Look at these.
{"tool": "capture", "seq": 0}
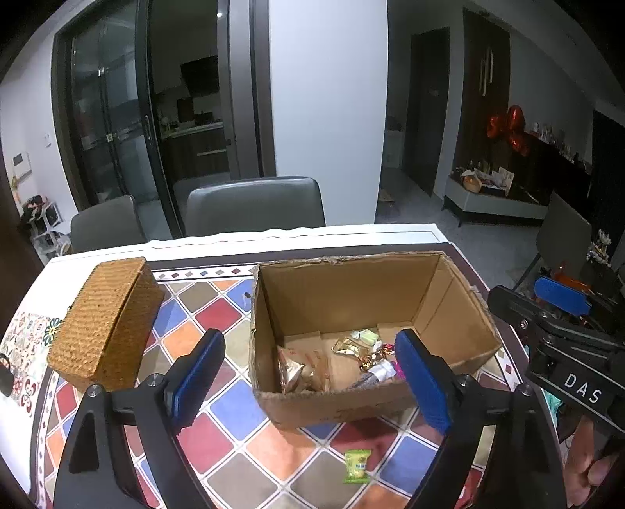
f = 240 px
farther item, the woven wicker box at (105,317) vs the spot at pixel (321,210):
spot at pixel (321,210)
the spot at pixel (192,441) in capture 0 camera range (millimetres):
222
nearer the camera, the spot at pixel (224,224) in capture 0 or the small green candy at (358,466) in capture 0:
small green candy at (358,466) in capture 0
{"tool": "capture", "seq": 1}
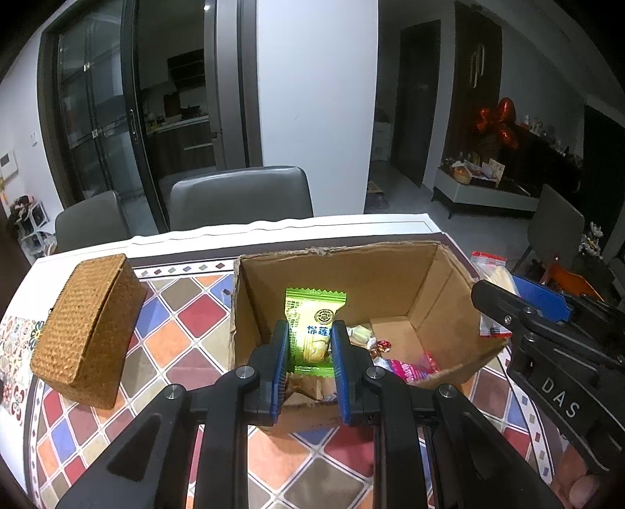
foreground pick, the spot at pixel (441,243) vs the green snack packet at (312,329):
green snack packet at (312,329)
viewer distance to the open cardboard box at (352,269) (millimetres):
257
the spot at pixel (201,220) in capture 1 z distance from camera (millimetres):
556
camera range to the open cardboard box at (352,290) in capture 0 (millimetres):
293
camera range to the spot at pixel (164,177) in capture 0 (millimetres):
1222
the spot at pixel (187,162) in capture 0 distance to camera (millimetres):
2795
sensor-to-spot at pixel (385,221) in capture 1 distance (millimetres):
565
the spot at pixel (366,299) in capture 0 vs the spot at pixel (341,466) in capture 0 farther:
spot at pixel (366,299) in capture 0
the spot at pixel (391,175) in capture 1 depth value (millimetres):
2756
